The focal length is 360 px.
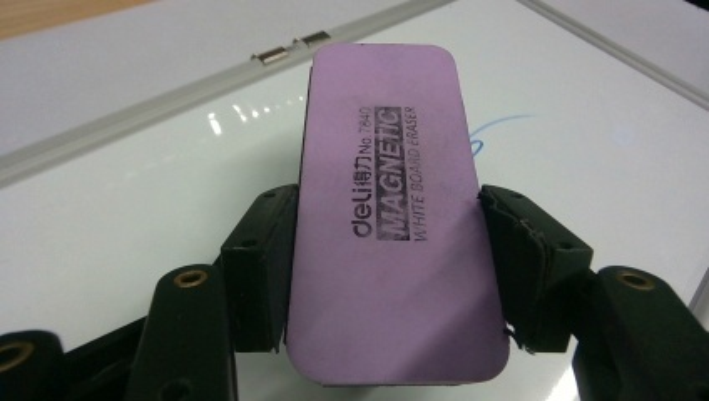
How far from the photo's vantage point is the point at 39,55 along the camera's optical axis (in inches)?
8.49

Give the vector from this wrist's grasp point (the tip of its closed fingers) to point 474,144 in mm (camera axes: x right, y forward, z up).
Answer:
(58, 92, 39)

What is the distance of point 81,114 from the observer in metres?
0.194

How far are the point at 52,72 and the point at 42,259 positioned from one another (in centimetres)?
13.1

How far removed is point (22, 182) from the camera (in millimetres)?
157

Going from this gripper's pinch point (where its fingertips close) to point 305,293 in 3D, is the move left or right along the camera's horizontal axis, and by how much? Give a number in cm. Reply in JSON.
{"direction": "left", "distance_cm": 2.0}

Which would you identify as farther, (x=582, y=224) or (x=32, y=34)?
(x=32, y=34)

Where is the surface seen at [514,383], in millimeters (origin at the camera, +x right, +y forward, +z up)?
(61, 138, -70)

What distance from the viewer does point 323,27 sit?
264 millimetres

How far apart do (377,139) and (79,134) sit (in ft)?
0.523

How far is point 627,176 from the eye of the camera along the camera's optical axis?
0.683 feet

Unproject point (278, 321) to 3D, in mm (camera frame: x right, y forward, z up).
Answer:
(-16, 76, -25)

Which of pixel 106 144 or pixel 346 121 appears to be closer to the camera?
pixel 346 121

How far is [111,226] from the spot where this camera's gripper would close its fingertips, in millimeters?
118

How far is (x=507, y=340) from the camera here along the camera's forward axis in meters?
0.078

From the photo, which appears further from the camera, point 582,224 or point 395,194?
point 582,224

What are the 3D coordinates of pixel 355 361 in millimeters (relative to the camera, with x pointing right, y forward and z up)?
(0, 75, -33)

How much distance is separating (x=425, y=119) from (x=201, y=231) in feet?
0.352

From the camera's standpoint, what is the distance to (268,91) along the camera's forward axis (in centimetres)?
20.7

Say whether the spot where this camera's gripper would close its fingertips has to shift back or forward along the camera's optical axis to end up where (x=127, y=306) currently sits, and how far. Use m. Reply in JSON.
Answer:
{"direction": "forward", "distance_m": 0.022}

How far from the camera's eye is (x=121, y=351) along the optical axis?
0.063 m

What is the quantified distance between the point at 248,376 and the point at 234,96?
14.5 centimetres

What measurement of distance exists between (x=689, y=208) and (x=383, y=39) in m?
0.209

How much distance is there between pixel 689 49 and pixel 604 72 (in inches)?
4.81

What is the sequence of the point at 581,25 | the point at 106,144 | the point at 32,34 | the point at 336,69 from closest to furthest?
the point at 336,69
the point at 106,144
the point at 32,34
the point at 581,25

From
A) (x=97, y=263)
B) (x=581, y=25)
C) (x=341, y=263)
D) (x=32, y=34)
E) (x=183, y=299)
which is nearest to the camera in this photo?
(x=183, y=299)

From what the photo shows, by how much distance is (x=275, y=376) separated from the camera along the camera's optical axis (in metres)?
0.129
